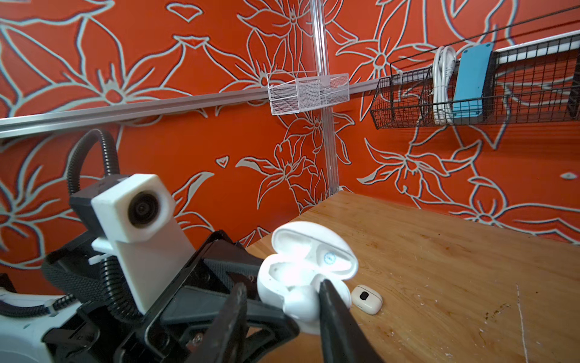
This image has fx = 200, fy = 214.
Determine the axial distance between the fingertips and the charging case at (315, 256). 18 millimeters
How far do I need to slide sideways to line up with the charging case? right by 19 millimeters
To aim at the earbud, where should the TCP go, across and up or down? right by 9 millimeters and down by 7 millimeters
